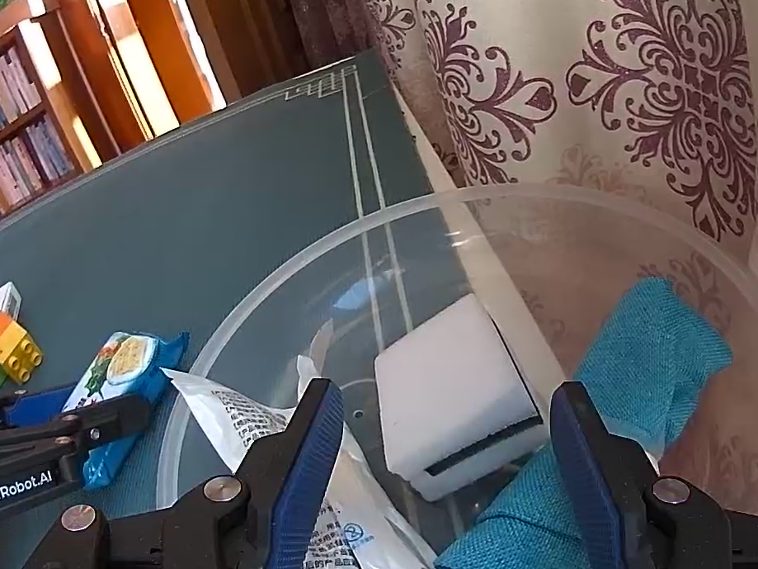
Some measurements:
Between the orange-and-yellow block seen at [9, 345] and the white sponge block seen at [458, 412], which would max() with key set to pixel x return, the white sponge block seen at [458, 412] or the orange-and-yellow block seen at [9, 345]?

the white sponge block

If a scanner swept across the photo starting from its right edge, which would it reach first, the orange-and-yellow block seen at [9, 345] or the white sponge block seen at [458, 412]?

the white sponge block

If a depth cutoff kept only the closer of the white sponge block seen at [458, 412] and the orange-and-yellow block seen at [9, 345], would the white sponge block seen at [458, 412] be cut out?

no

